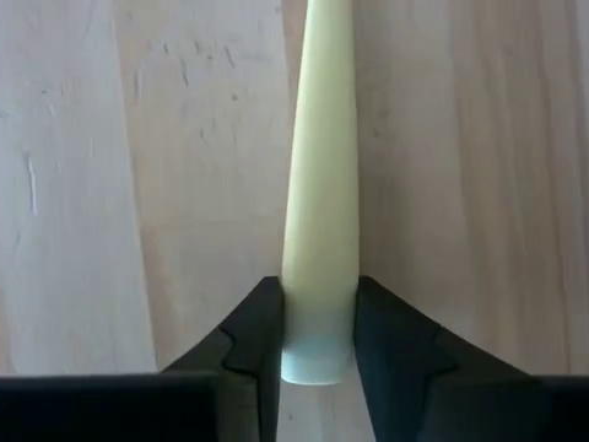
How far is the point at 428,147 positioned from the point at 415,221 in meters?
0.020

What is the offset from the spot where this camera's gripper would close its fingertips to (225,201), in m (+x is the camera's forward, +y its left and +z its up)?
(0.001, 0.026, 0.025)

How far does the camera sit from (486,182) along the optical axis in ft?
0.346

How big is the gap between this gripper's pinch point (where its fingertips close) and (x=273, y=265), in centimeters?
1.5

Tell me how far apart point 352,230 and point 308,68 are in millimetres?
41

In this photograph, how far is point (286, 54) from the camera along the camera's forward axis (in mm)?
101

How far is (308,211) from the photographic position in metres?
0.096

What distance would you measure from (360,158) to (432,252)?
0.032 m

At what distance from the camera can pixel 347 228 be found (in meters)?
0.096

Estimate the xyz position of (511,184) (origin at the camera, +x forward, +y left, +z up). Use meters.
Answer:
(0.105, -0.056, 0.009)

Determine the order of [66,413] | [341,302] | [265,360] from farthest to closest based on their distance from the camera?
1. [341,302]
2. [265,360]
3. [66,413]

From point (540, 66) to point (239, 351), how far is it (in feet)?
0.324

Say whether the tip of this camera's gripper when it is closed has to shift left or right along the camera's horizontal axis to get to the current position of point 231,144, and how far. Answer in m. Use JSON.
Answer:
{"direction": "left", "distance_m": 0.024}

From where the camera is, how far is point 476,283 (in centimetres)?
11.0

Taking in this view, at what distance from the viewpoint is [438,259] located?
11.0 centimetres

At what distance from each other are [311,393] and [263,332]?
0.046 metres

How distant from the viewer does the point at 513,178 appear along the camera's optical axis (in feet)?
0.343

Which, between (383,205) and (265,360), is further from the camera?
(383,205)

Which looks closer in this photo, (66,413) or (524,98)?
(66,413)

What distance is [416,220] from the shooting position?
0.108 meters

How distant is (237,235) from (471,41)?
0.258ft

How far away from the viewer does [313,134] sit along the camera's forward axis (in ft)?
0.317

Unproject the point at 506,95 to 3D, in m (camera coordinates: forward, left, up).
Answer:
(0.102, -0.053, 0.032)

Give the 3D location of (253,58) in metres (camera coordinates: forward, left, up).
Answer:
(0.104, 0.011, 0.043)

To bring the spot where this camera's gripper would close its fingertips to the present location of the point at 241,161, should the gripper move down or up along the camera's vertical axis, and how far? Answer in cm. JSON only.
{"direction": "up", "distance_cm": 3.6}

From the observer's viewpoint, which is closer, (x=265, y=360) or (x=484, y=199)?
(x=265, y=360)

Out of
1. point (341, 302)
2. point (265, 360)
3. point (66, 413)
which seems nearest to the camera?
point (66, 413)
